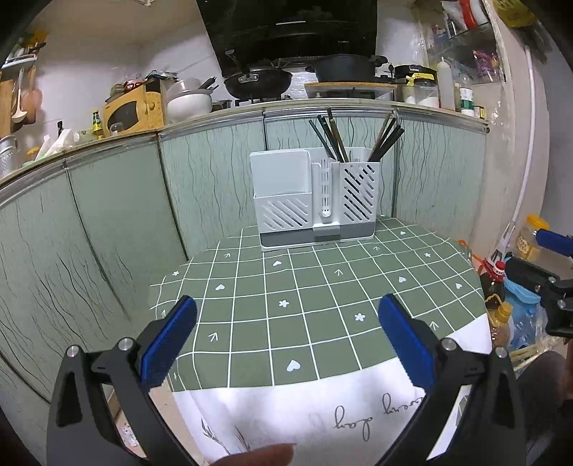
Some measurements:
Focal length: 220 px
The point at (161,338): less than 100 millimetres from camera?
(A) No
(B) Yes
B
Which one is more distant from the lens: the point at (446,89) or the point at (269,419)?
(A) the point at (269,419)
(B) the point at (446,89)
B
Depth reading at the point at (259,400)?
(A) 51 millimetres
(B) 96 millimetres
(C) 178 millimetres
(D) 28 millimetres
C
camera to the point at (400,118) distance pls
(A) 904 millimetres
(B) 379 millimetres
(C) 1396 millimetres
(D) 586 millimetres
D
I'm wondering how far the point at (400,118) is from the point at (161,338).
(A) 1672 millimetres
(B) 385 millimetres
(C) 802 millimetres
C
